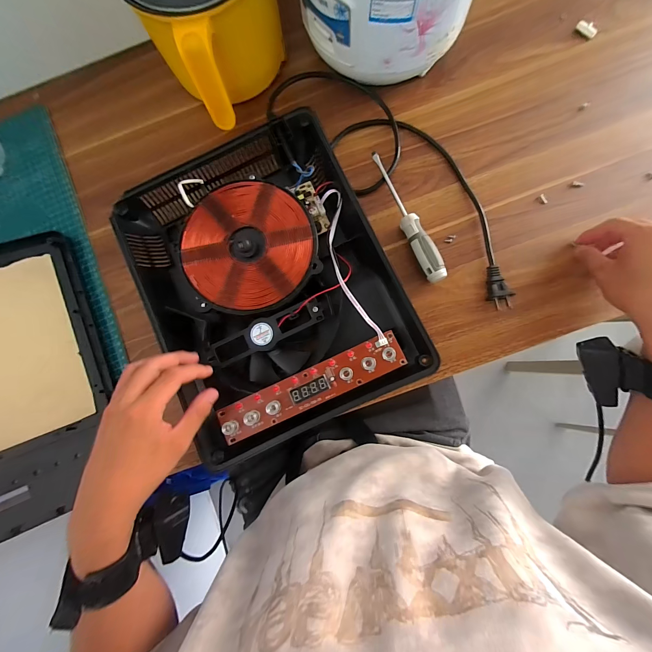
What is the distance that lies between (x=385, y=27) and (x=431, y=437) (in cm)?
51.9

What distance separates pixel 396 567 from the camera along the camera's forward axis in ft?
0.71

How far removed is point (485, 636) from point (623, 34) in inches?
26.34

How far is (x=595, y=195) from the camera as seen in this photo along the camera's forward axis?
373 mm

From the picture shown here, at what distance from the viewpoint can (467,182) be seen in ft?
1.24

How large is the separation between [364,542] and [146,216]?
44.6cm

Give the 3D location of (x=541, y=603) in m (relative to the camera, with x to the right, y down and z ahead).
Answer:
(0.130, 0.167, 0.180)

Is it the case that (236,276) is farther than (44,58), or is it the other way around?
(44,58)

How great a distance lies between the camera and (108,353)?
1.276 feet

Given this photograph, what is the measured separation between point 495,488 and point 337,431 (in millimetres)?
255

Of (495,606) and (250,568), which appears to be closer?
(495,606)

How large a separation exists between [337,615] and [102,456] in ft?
0.71

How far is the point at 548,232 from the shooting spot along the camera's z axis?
36.9 centimetres

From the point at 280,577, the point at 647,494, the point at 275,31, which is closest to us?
the point at 280,577

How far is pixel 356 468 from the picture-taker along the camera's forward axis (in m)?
0.36

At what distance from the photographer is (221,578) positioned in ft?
0.92

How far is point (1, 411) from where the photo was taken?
0.58 meters

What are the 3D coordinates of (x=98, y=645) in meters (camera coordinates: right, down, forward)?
(-0.198, 0.278, 0.260)

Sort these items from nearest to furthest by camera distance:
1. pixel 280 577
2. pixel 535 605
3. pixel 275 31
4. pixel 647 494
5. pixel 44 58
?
pixel 535 605, pixel 280 577, pixel 647 494, pixel 275 31, pixel 44 58

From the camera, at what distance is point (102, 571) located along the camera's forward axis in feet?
0.79

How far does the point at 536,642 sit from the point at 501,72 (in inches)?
22.66

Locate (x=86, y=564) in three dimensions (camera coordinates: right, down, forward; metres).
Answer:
(-0.187, 0.186, 0.234)

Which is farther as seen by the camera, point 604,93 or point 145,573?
point 604,93
